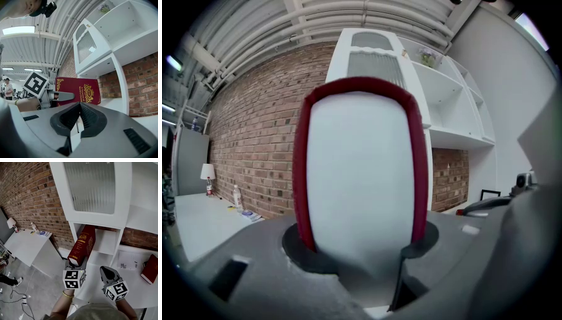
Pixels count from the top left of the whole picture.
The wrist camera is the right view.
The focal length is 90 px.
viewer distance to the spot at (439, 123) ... 0.522 meters
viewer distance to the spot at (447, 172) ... 0.558 meters
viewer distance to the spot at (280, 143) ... 0.492 meters
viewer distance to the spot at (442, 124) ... 0.524 meters
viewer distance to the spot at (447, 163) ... 0.565 meters
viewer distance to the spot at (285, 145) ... 0.494 meters
